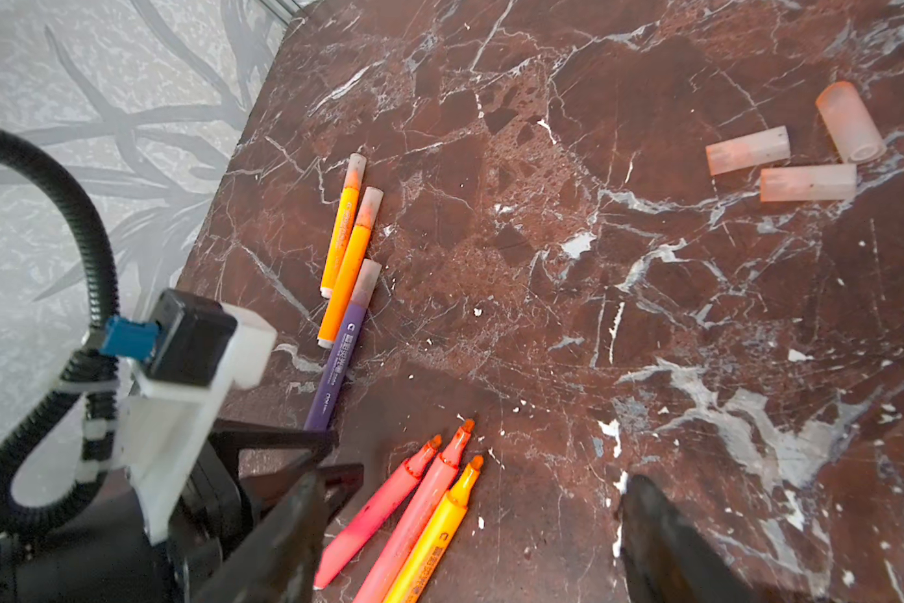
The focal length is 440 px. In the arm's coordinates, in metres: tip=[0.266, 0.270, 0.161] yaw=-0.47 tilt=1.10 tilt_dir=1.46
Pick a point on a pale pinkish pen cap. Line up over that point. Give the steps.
Pale pinkish pen cap: at (754, 149)
Spot straight below the gripper: (648, 500)
Error right in the image ≈ 0.086 m
Error up in the image ≈ 0.145 m
Image right, in the arm's axes = (cos(yaw), sin(yaw)) = (cos(-0.47), sin(-0.47)) = (0.892, -0.453)
Image up, in the arm's axes = (-sin(yaw), cos(yaw)) = (0.453, 0.892)
Move = error right · image right + error up · image up = 0.086 · (0.892, -0.453) + 0.145 · (0.453, 0.892) = (0.142, 0.090) m
Goal = tip + move = (0.266, 0.270) + (0.142, 0.090) = (0.408, 0.360) m
Distance to move = √(0.142² + 0.090²) = 0.168 m
Lined up before moving (within 0.02 m)? 0.168 ≥ 0.02, so no
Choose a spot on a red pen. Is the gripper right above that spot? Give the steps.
Red pen: at (339, 552)
Spot straight below the gripper: (648, 500)
Error right in the image ≈ -0.185 m
Error up in the image ≈ -0.024 m
Image right, in the arm's axes = (cos(yaw), sin(yaw)) = (cos(-0.47), sin(-0.47)) = (0.892, -0.453)
Image up, in the arm's axes = (-sin(yaw), cos(yaw)) = (0.453, 0.892)
Move = error right · image right + error up · image up = -0.185 · (0.892, -0.453) + (-0.024) · (0.453, 0.892) = (-0.176, 0.062) m
Goal = tip + move = (0.266, 0.270) + (-0.176, 0.062) = (0.090, 0.332) m
Distance to move = √((-0.176)² + 0.062²) = 0.187 m
Lined up (within 0.02 m)? 0.187 ≥ 0.02, so no
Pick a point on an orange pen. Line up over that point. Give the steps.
Orange pen: at (369, 206)
Spot straight below the gripper: (648, 500)
Error right in the image ≈ -0.190 m
Error up in the image ≈ 0.214 m
Image right, in the arm's axes = (cos(yaw), sin(yaw)) = (cos(-0.47), sin(-0.47)) = (0.892, -0.453)
Image up, in the arm's axes = (-sin(yaw), cos(yaw)) = (0.453, 0.892)
Move = error right · image right + error up · image up = -0.190 · (0.892, -0.453) + 0.214 · (0.453, 0.892) = (-0.073, 0.277) m
Goal = tip + move = (0.266, 0.270) + (-0.073, 0.277) = (0.193, 0.547) m
Distance to move = √((-0.073)² + 0.277²) = 0.286 m
Lined up before moving (within 0.02 m)? 0.286 ≥ 0.02, so no
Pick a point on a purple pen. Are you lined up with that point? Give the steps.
Purple pen: at (352, 322)
Spot straight below the gripper: (648, 500)
Error right in the image ≈ -0.197 m
Error up in the image ≈ 0.116 m
Image right, in the arm's axes = (cos(yaw), sin(yaw)) = (cos(-0.47), sin(-0.47)) = (0.892, -0.453)
Image up, in the arm's axes = (-sin(yaw), cos(yaw)) = (0.453, 0.892)
Move = error right · image right + error up · image up = -0.197 · (0.892, -0.453) + 0.116 · (0.453, 0.892) = (-0.123, 0.193) m
Goal = tip + move = (0.266, 0.270) + (-0.123, 0.193) = (0.143, 0.463) m
Distance to move = √((-0.123)² + 0.193²) = 0.229 m
Lined up (within 0.02 m)? 0.229 ≥ 0.02, so no
